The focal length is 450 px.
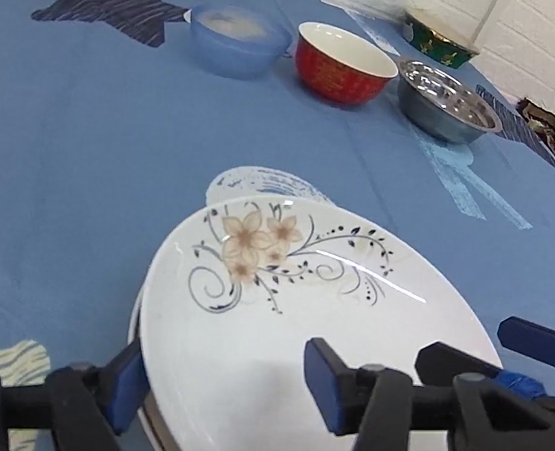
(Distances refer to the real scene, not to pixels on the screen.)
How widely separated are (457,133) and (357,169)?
0.16 m

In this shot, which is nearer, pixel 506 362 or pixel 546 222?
pixel 506 362

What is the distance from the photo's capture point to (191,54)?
42.3cm

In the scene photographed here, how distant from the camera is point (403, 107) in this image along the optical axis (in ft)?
1.60

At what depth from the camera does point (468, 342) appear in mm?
208

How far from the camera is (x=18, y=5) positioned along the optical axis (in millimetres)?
398

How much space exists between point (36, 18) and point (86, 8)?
6.4cm

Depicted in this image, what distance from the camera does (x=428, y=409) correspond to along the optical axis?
0.10m

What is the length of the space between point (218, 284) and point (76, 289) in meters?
0.08

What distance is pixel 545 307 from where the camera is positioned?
0.34 meters

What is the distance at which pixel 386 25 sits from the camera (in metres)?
0.81

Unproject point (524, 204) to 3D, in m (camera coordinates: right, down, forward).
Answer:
(0.284, -0.026, 0.462)

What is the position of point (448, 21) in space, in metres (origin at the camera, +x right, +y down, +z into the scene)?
(0.371, -0.436, 0.847)

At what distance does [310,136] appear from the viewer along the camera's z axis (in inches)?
15.04

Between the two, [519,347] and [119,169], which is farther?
[119,169]

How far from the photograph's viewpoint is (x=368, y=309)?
222 mm

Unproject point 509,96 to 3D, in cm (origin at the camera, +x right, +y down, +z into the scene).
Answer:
(59.8, -33.0, 101.5)

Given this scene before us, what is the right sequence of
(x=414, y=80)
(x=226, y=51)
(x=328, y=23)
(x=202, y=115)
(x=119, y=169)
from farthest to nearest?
(x=328, y=23)
(x=414, y=80)
(x=226, y=51)
(x=202, y=115)
(x=119, y=169)

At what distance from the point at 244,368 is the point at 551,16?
3.623 ft

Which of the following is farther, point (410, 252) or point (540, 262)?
point (540, 262)

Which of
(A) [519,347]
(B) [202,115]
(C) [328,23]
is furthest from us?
(C) [328,23]

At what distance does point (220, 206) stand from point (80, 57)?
0.855ft

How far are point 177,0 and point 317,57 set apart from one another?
0.25 m
